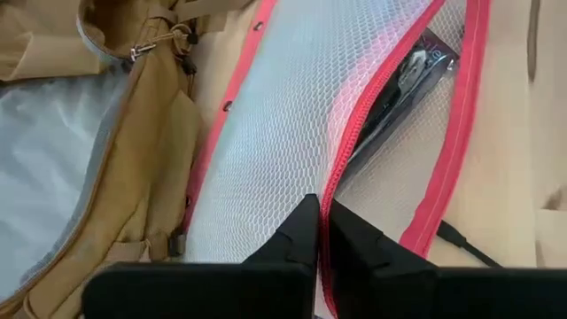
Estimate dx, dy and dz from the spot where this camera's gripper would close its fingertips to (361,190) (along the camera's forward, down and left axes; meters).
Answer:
(0.120, 0.004, -0.050)

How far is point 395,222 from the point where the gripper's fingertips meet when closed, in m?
0.130

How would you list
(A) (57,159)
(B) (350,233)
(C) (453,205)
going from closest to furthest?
(B) (350,233) → (C) (453,205) → (A) (57,159)

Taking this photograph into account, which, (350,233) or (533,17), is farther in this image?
(533,17)

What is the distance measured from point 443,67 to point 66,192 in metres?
0.367

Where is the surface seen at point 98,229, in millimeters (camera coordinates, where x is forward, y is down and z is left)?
(227, 54, 149)

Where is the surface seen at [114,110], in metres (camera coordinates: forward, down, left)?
(0.233, -0.042, 0.140)

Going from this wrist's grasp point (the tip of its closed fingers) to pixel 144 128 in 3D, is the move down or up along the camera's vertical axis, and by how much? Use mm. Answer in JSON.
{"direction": "up", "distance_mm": 47}

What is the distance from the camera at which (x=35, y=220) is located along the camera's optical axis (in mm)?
273

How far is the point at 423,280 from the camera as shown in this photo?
0.037 metres

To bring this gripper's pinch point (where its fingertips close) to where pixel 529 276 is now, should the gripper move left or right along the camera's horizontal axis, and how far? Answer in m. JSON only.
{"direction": "right", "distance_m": 0.020}

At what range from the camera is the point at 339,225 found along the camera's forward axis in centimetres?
7.8

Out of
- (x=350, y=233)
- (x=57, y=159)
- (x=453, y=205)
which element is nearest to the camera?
(x=350, y=233)

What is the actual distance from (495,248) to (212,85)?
30.6cm

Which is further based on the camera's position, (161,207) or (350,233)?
(161,207)

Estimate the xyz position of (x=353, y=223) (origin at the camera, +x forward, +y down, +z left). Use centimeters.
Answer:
(7.9, 1.7, -1.9)

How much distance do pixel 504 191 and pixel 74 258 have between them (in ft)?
1.059

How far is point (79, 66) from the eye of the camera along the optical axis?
28.7 centimetres

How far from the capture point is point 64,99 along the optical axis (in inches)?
12.49

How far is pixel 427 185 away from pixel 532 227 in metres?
0.067

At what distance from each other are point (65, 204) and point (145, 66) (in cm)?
15.6

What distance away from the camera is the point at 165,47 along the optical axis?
291mm

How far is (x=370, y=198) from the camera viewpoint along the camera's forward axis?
0.740 ft

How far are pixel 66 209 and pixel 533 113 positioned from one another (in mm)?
409

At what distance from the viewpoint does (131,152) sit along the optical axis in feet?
0.767

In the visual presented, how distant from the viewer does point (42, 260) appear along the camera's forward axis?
222 millimetres

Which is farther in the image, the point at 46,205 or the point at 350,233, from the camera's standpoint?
the point at 46,205
